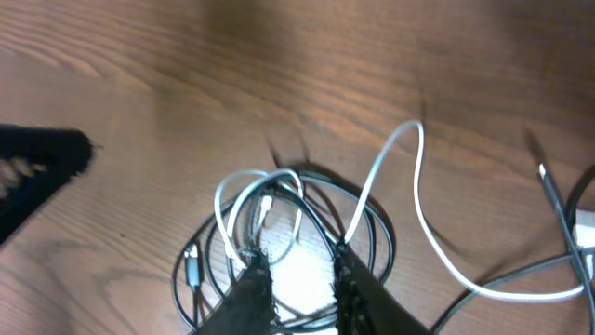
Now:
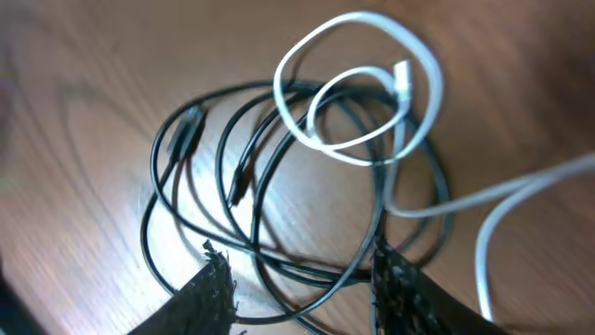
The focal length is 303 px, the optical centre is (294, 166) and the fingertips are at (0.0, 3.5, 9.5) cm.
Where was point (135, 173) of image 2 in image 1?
[172, 313]
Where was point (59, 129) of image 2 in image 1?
[109, 313]
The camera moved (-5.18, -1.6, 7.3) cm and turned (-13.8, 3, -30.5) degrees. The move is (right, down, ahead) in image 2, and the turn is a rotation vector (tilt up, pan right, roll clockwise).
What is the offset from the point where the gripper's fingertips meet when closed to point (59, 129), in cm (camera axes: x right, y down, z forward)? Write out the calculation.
Match in image 1: (109, 313)
Lens distortion: small
Without the rotation = (109, 313) rotated by (13.8, -3, 30.5) degrees = (65, 124)
Parallax in x = 65 - 59 = 6 px, too small to triangulate
Estimated depth ≈ 25.0 cm
Right of the camera ≈ -19.7 cm
Down from the camera ≈ -3.0 cm
Offset = (right, down, depth) - fingertips = (-19.7, -3.0, 25.0) - (0.0, 3.5, 9.5) = (-19.7, -6.5, 15.5) cm
Is that point where the fingertips would close? no
